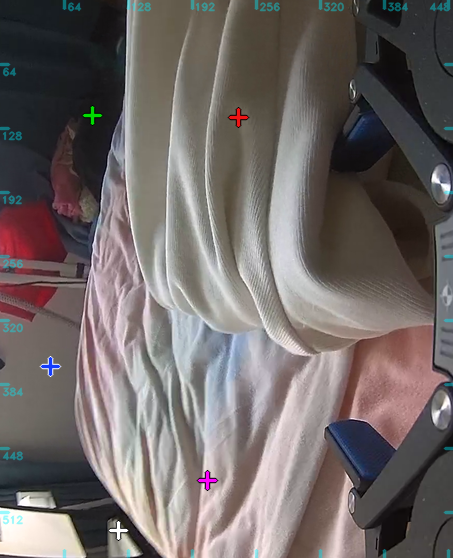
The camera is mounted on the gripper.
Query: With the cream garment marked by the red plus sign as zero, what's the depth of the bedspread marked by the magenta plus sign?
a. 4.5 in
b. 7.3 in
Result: b
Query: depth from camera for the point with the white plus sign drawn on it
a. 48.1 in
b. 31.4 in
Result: a
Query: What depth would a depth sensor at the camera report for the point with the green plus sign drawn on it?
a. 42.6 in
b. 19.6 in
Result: a
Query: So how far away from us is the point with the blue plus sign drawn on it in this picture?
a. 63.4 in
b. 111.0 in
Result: a
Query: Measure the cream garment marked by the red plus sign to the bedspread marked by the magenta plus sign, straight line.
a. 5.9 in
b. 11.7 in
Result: b
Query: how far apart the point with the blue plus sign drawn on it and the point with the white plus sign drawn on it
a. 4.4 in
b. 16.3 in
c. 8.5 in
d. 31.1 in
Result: d
